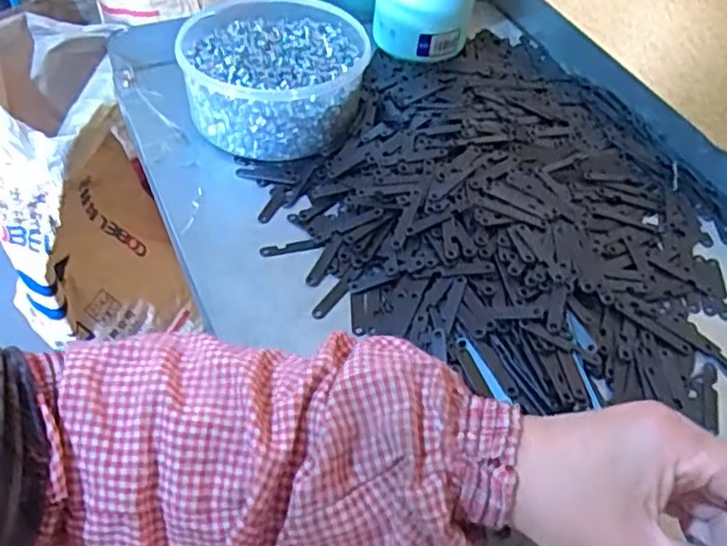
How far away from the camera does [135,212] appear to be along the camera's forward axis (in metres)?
1.362

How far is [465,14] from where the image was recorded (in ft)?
2.047

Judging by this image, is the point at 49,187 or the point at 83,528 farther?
the point at 49,187

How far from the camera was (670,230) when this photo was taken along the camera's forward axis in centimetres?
50.3

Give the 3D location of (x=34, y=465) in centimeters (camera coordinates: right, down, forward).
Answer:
(-14.4, 8.4, 28.9)

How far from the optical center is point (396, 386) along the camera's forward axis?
31.1 cm

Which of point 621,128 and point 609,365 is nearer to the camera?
point 609,365

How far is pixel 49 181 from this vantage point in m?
0.991

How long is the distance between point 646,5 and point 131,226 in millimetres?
1178

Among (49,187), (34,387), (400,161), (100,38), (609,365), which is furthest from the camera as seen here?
(100,38)

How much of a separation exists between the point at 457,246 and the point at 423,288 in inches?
1.53

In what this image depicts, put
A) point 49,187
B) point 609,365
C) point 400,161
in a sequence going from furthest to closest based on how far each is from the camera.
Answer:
point 49,187
point 400,161
point 609,365

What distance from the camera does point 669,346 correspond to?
43.5cm

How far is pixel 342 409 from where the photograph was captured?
30.7 centimetres

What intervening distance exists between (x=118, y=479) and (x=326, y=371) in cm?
10.6

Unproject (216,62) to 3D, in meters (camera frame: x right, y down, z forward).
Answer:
(-0.119, -0.170, 0.543)

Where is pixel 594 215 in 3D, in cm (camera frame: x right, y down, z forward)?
(16.6, -4.1, 50.0)

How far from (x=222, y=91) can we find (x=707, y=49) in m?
1.230

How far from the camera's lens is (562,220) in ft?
1.560

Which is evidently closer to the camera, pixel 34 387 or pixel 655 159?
pixel 34 387

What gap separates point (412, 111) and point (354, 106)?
50 millimetres

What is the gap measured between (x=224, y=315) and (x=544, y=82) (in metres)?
0.375

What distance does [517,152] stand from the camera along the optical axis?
0.530m
